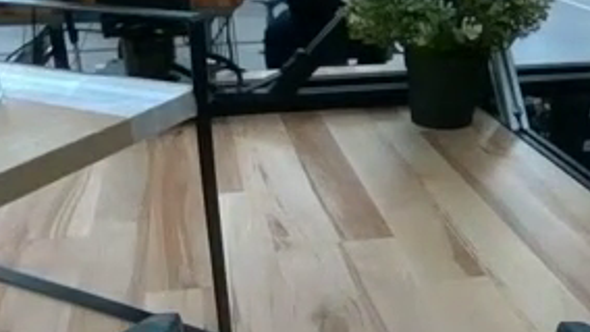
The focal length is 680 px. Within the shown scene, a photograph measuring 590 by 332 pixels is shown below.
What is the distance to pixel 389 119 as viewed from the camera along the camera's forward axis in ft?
2.445

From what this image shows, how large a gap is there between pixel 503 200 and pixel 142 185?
1.005ft

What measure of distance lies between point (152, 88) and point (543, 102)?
61.6 cm

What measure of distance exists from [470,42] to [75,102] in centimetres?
40.3

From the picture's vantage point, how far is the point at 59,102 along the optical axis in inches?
11.96

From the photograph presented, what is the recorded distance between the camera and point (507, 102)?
0.718 metres

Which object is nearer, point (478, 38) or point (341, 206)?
point (341, 206)

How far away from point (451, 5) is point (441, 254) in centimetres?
25.2

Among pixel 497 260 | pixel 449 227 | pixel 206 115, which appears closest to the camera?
pixel 206 115

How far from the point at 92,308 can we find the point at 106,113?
176 millimetres

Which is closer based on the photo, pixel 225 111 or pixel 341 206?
pixel 341 206

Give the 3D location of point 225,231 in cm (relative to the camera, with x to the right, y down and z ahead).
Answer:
(-5.2, 5.0, 50.6)

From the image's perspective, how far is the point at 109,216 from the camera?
53.3 centimetres

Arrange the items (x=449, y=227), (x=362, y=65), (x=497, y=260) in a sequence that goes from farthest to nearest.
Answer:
(x=362, y=65) > (x=449, y=227) > (x=497, y=260)

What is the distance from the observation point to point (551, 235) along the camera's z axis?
49.0 cm

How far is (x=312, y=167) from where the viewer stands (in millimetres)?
621

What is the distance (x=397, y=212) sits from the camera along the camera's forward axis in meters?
0.530

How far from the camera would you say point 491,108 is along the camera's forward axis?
0.765 metres

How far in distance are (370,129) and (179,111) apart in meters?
0.421

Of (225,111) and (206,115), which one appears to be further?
(225,111)

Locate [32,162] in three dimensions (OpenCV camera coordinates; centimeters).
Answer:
(-9.3, -0.1, 24.1)

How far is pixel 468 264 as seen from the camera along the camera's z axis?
1.493 ft

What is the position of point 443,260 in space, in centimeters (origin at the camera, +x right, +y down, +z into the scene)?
(10.3, 6.6, 45.9)
